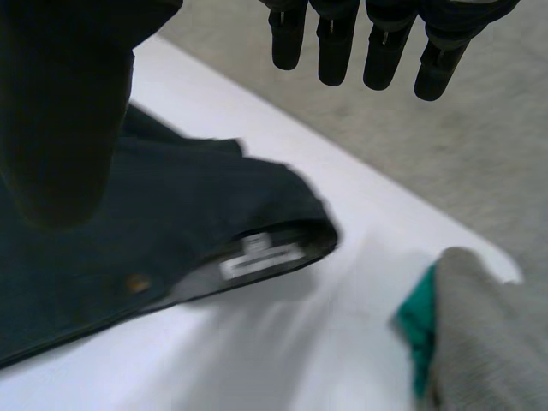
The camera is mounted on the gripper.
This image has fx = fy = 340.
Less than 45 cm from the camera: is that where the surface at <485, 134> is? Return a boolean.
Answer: False
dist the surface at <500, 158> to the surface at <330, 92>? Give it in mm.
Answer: Just about 337 mm.
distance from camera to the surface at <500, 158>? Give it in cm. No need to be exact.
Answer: Its depth is about 59 cm.
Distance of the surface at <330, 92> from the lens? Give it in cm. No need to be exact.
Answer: 69 cm, roughly.
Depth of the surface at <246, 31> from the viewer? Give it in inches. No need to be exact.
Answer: About 28 in.
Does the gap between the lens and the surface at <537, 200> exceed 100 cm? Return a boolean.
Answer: False
